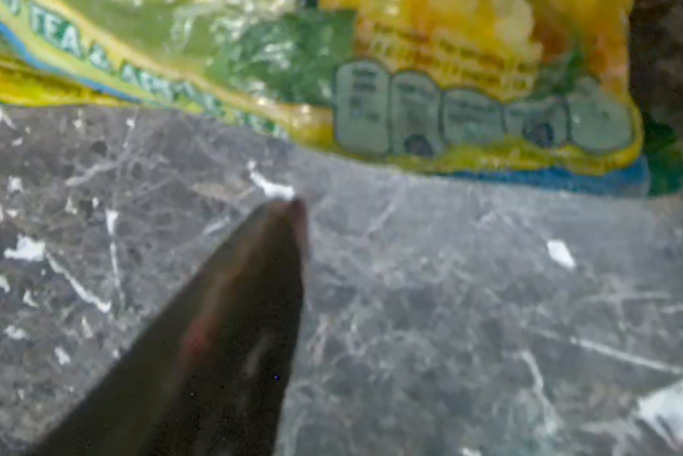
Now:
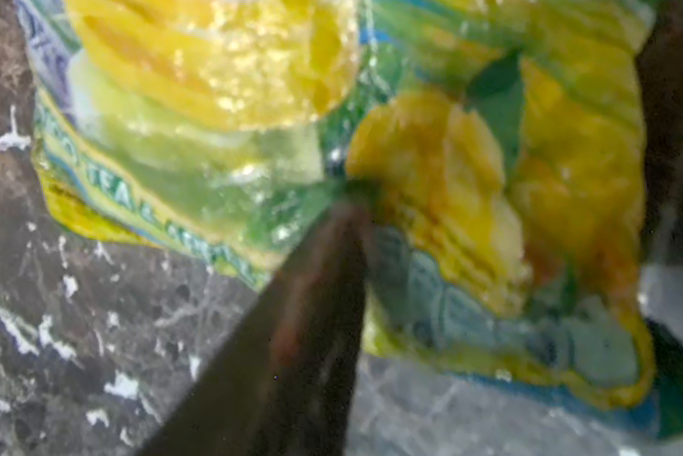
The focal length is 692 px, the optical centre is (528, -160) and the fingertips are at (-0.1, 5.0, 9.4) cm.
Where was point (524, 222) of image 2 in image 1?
[534, 5]
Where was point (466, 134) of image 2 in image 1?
out of view
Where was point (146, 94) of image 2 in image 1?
out of view
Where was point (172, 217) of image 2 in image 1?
[128, 58]
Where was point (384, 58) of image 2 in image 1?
out of view
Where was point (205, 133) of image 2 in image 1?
out of view
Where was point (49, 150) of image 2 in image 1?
out of view
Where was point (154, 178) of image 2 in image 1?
[111, 16]
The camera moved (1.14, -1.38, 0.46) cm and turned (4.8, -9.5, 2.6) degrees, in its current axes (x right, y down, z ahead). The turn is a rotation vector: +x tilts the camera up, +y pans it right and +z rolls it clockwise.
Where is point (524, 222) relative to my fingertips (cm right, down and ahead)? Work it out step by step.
Match in image 1: (534, 5)
Lens distortion: small, but non-square pixels can throw off triangulation
Depth by eye ≈ 8.1 cm
Right of the camera ≈ 0.0 cm
Down from the camera ≈ 4.2 cm
From the fingertips = (right, down, depth) - fingertips = (0.0, 4.2, 8.1) - (-0.1, 5.0, 9.4) = (0.1, -0.8, -1.3) cm
Between the fingers? maybe
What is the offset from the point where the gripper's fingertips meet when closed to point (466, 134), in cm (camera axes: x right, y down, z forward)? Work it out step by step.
Match in image 1: out of view, so can't triangulate
Depth by eye ≈ 8.1 cm
Right of the camera ≈ -0.7 cm
Down from the camera ≈ 3.2 cm
From the fingertips = (right, down, depth) - fingertips = (-0.7, 3.2, 8.1) - (-0.1, 5.0, 9.4) = (-0.6, -1.8, -1.3) cm
Between the fingers? no
